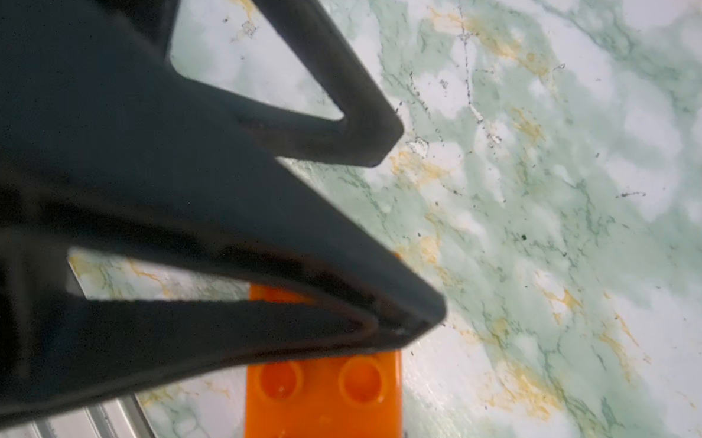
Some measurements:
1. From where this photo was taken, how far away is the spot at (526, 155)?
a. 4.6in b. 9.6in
b
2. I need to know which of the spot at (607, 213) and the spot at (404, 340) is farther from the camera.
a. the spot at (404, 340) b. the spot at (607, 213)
b
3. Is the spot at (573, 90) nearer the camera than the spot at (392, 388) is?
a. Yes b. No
b
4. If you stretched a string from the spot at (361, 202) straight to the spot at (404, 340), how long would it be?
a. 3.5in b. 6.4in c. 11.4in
b
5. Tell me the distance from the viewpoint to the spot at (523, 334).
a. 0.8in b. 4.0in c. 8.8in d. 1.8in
c
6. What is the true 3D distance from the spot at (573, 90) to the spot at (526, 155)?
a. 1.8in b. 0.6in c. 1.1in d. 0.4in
a
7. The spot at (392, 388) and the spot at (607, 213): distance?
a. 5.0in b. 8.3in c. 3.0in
b
